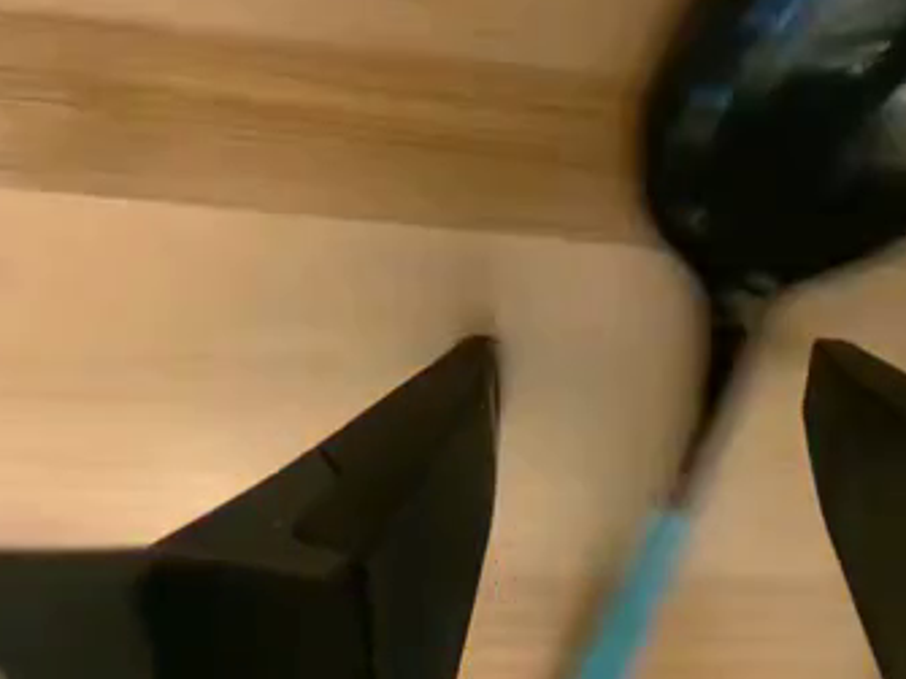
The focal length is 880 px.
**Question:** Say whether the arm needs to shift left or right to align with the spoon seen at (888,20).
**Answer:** right

